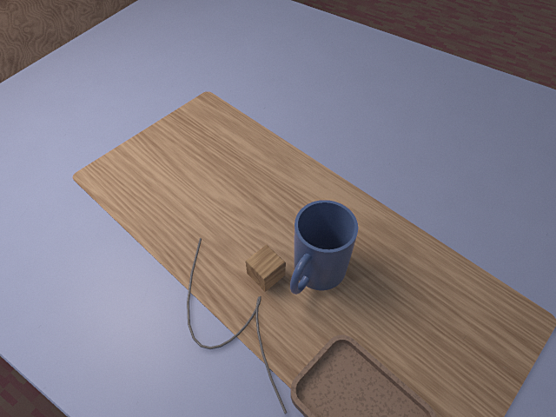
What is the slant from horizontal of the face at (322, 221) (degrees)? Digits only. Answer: 89
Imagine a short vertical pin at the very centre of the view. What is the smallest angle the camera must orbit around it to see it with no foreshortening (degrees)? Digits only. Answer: 53
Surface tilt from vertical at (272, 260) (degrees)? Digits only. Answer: 90
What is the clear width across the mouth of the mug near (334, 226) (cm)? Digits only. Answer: 6.8
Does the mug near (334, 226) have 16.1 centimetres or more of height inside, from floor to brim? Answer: No.
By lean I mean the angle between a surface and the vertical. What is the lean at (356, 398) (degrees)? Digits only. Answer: 90
